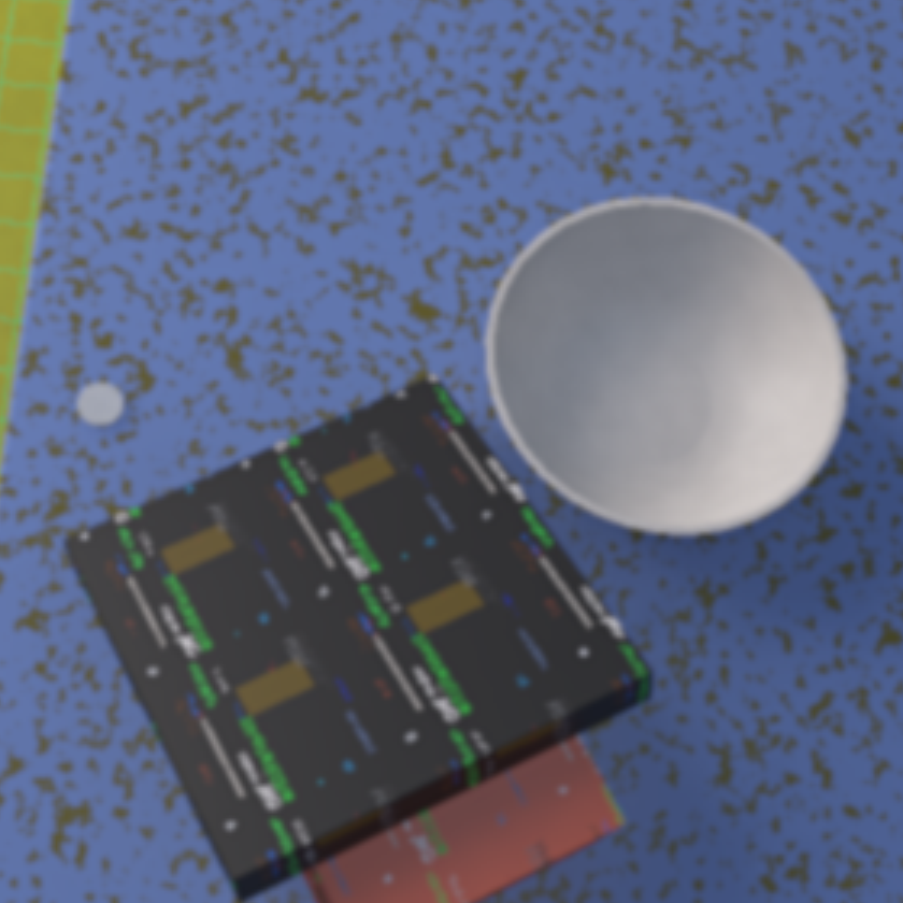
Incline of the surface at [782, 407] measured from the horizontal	50°
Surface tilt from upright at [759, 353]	44°
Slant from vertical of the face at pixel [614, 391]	90°
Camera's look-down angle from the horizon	69°
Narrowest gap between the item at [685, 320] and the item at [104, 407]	16.1 centimeters
